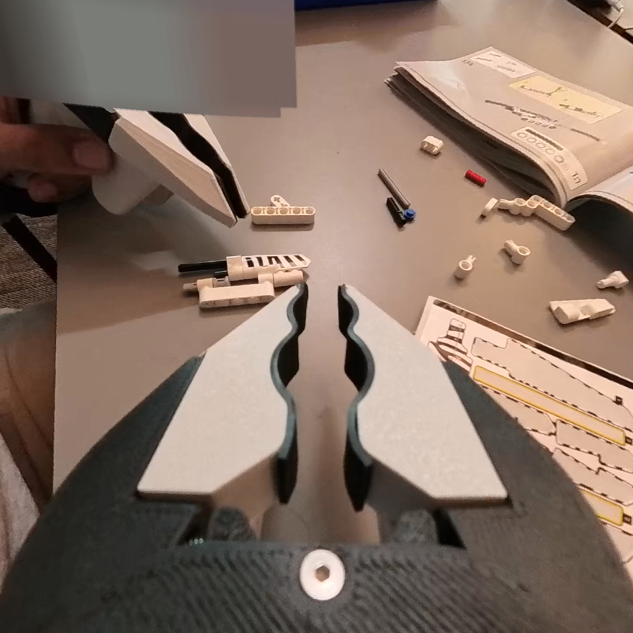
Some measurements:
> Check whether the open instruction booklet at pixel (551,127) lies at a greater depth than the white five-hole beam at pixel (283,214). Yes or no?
yes
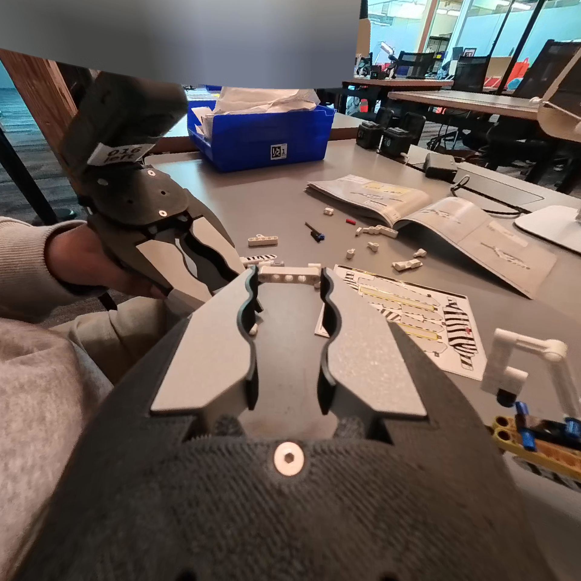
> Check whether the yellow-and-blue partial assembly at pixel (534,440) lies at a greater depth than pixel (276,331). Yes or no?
no
